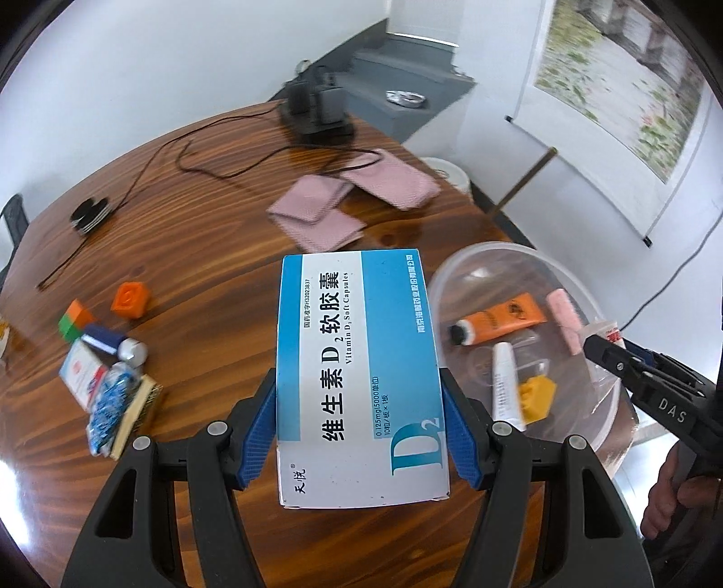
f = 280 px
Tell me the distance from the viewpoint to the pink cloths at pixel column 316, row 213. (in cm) ~29.8 centimeters
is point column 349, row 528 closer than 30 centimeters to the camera yes
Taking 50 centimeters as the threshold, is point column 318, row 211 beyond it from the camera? no
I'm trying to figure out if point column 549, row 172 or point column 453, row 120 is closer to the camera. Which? point column 549, row 172
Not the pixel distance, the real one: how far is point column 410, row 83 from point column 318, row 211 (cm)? ~133.1 centimeters
